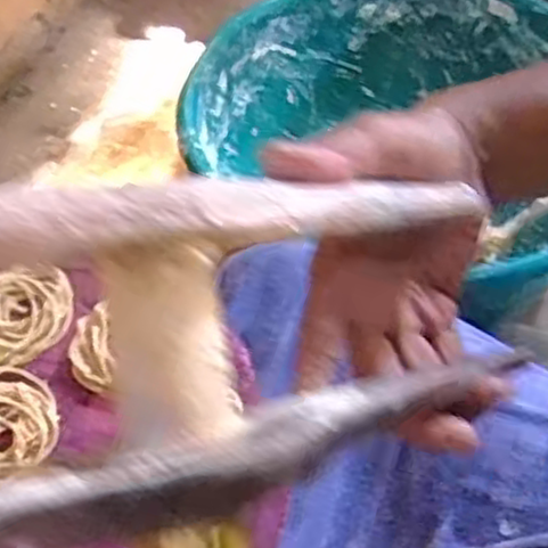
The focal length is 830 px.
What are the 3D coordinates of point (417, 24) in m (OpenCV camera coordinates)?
(0.164, -0.286, 0.920)

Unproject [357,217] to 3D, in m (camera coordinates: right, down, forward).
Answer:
(0.029, -0.020, 0.286)

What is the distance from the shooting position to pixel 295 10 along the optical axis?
2.906 feet

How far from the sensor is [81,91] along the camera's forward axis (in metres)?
1.049

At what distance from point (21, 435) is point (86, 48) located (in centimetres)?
74.9

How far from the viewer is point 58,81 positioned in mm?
1055

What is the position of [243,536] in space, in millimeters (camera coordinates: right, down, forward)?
(-8, 74, 245)

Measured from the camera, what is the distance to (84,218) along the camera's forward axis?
215 mm

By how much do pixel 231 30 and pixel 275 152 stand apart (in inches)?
23.65

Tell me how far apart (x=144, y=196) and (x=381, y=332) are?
145 millimetres

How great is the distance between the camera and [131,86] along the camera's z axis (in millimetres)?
1054

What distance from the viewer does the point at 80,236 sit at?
214 mm

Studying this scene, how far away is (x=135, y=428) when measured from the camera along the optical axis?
0.774ft

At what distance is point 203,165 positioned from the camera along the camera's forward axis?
0.721 meters

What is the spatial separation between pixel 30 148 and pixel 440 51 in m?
0.491

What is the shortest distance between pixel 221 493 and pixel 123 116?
85.3 cm

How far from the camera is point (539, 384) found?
540mm
